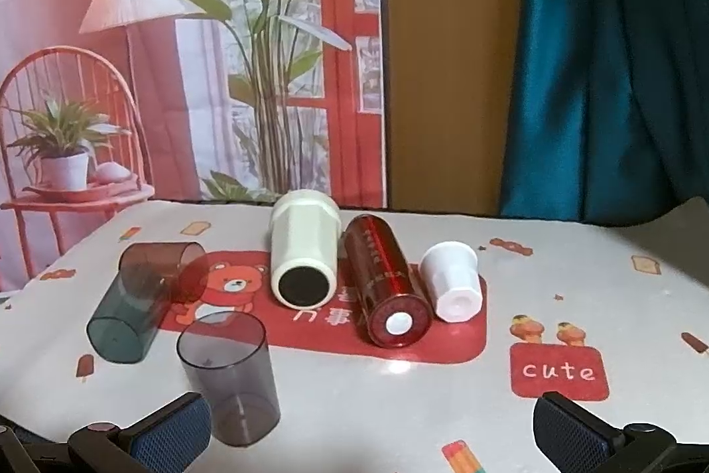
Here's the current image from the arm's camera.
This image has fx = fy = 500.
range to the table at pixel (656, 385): 41.3 cm
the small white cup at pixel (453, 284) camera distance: 49.1 cm
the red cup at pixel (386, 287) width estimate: 5.7 cm
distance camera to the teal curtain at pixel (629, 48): 49.4 cm
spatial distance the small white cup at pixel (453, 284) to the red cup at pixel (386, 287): 7.0 cm
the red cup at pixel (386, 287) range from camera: 47.0 cm
